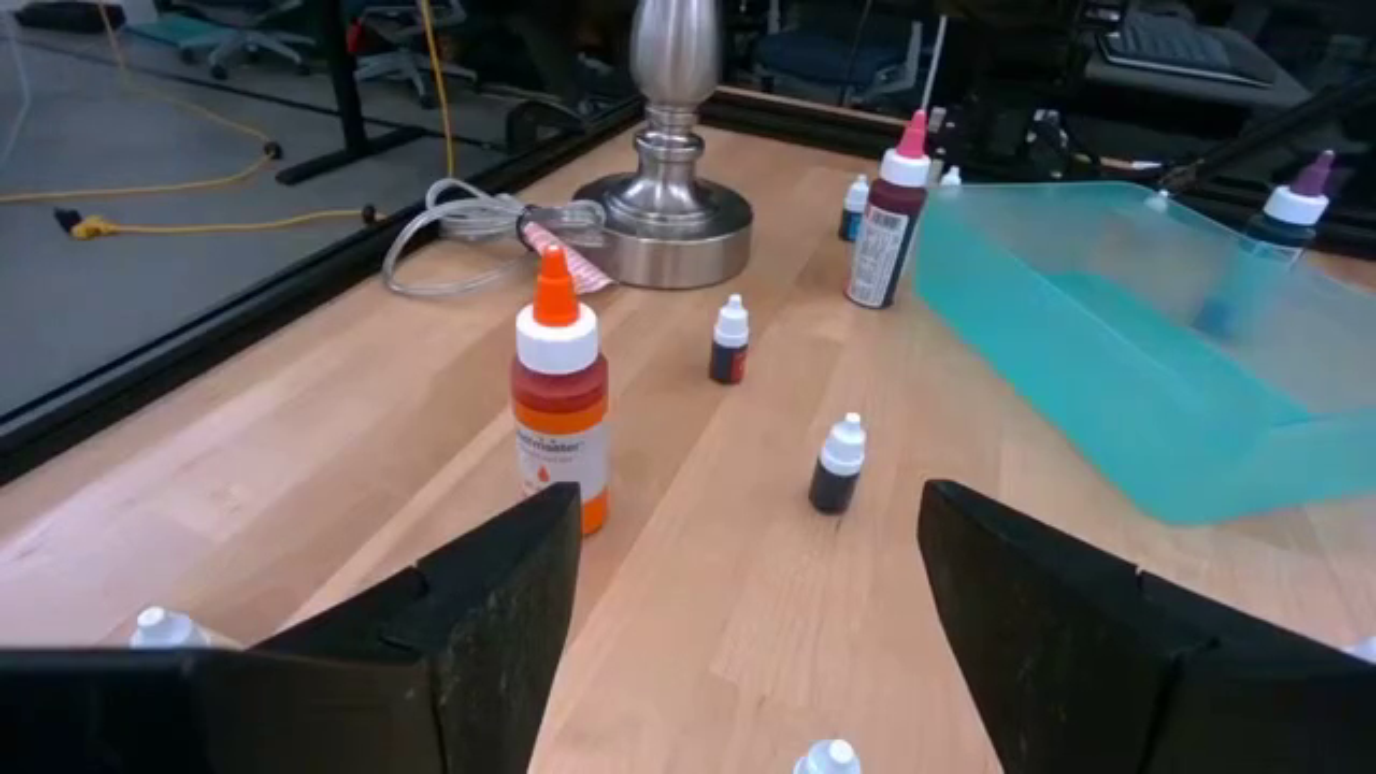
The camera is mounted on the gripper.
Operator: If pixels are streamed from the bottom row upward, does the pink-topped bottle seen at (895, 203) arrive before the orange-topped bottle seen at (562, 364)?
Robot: no
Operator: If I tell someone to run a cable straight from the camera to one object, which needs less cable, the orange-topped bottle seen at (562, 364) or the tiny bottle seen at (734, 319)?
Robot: the orange-topped bottle
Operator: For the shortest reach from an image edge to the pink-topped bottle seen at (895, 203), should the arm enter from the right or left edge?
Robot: right
